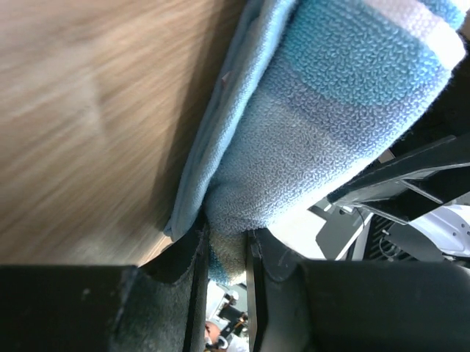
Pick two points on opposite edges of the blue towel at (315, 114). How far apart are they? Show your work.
True size ~ 5.9 cm
Endpoints: (237, 30), (364, 167)
Size in pixels = sqrt((364 - 237)**2 + (167 - 30)**2) = 187 px
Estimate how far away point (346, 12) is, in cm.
6.9
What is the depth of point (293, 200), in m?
0.104
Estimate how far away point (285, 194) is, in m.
0.103
